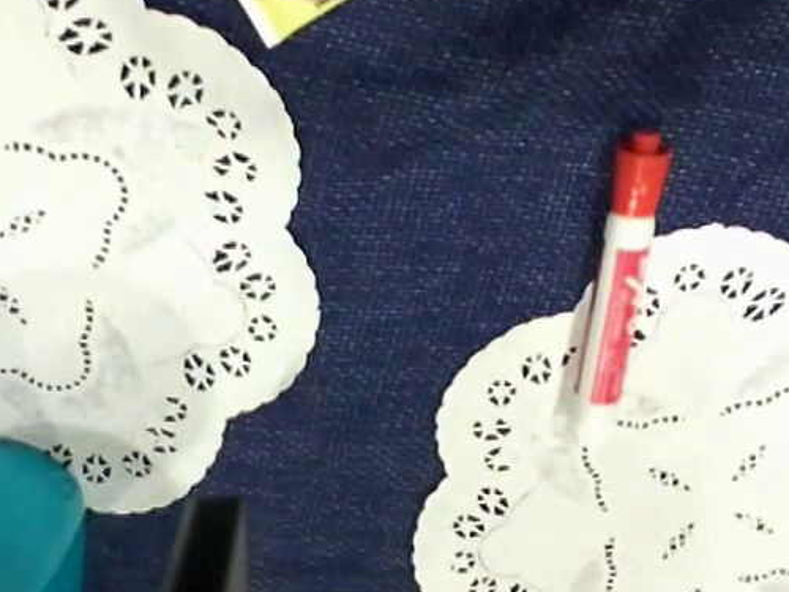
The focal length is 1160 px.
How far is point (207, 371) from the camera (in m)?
0.433
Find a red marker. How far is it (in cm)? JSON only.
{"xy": [646, 155], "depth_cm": 38.1}
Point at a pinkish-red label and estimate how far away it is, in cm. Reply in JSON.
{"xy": [624, 292], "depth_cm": 40.4}
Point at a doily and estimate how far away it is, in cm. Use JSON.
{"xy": [646, 553], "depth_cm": 49.1}
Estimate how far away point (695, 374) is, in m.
0.443
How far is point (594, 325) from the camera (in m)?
0.413
